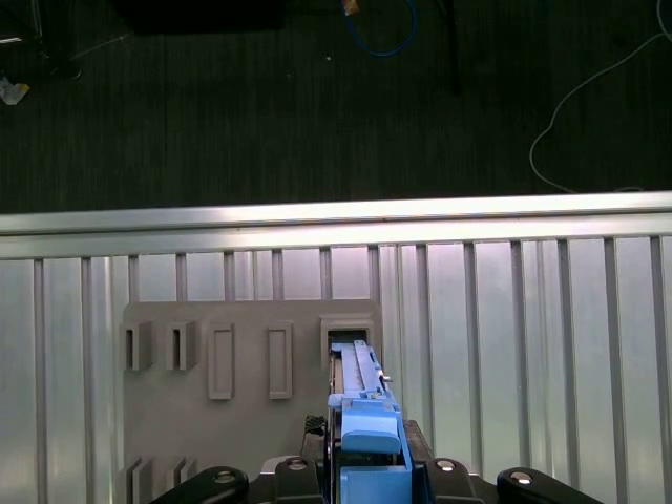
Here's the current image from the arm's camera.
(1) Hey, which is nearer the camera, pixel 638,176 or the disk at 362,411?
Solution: Between the disk at 362,411 and pixel 638,176, the nearer to the camera turns out to be the disk at 362,411.
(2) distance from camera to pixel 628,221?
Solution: Pixel 628,221 has a depth from the camera of 34.7 cm.
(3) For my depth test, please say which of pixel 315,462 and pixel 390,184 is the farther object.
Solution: In this photo, of pixel 315,462 and pixel 390,184, the more distant one is pixel 390,184.
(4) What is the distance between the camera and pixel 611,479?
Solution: Pixel 611,479 sits 34.1 cm from the camera.
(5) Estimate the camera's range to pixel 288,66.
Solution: In this image, the depth of pixel 288,66 is roughly 118.7 cm.
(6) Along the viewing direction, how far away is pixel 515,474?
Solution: Measured from the camera, pixel 515,474 is 10.8 cm away.
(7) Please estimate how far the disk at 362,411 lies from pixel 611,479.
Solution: The straight-line distance between the disk at 362,411 and pixel 611,479 is 32.8 cm.
